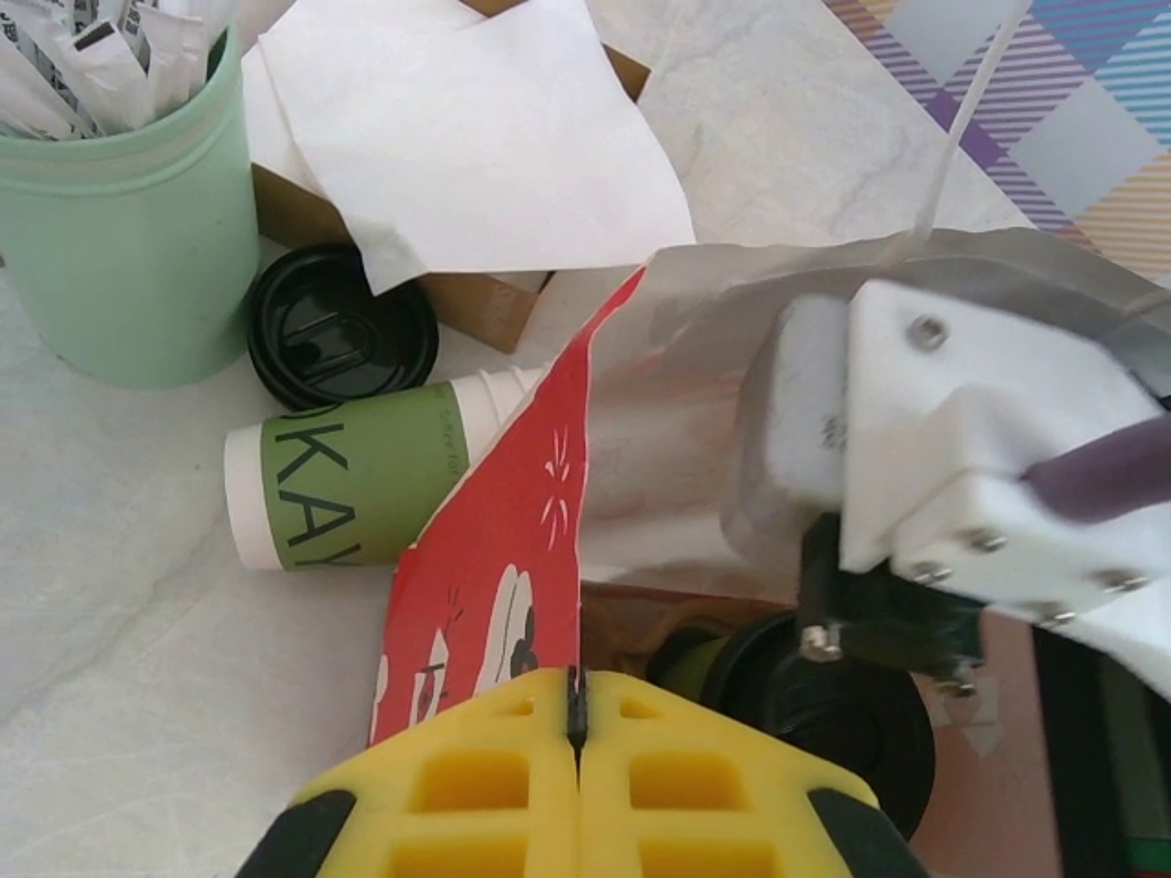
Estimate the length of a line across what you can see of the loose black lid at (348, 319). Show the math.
Actual span: about 8.8 cm
Edge pixels: (248, 342), (428, 302)
Span in the image = sqrt((428 - 248)^2 + (342 - 302)^2) = 184 px
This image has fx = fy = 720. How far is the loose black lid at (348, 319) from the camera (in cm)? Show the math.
Distance from the camera = focal length * actual span / span in the image = 720 * 8.8 / 184 = 34.4 cm
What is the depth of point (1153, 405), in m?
0.133
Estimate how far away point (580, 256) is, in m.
0.374
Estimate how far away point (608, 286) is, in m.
0.450
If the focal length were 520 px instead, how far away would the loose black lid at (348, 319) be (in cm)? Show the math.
Distance from the camera = focal length * actual span / span in the image = 520 * 8.8 / 184 = 24.9 cm
